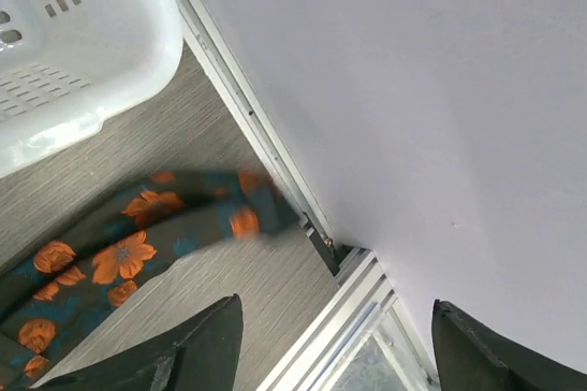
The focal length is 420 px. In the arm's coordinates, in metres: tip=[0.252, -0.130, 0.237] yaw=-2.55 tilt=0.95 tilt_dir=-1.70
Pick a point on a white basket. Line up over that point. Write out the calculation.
White basket: at (81, 61)
Going straight down, the gripper lands at: (145, 235)
Gap right in the image ≈ -0.039 m
Gap up in the image ≈ 0.101 m
Image right, in the arm's axes = (cos(yaw), sin(yaw)) = (cos(-2.55), sin(-2.55)) = (-0.830, -0.558)
Image up, in the arm's axes = (-sin(yaw), cos(yaw)) = (0.558, -0.830)
Move = gap right × image right + gap up × image up = -0.039 × (-0.830, -0.558) + 0.101 × (0.558, -0.830) = (0.089, -0.062) m
Goal = tip + move = (0.252, -0.130) + (0.089, -0.062) = (0.341, -0.192) m
Length of the move = √(0.089² + (-0.062)²) = 0.108 m
Lined up before moving (within 0.02 m)? 0.108 ≥ 0.02, so no
